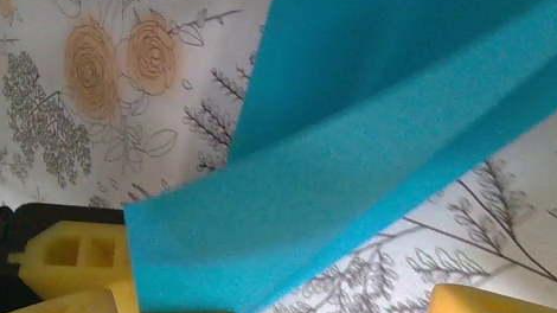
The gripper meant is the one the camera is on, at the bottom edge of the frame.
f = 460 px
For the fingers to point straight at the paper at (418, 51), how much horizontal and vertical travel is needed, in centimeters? 3.2 centimetres to the right and 4.5 centimetres up.
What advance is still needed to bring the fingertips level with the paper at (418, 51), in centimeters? ~2.9 centimetres.
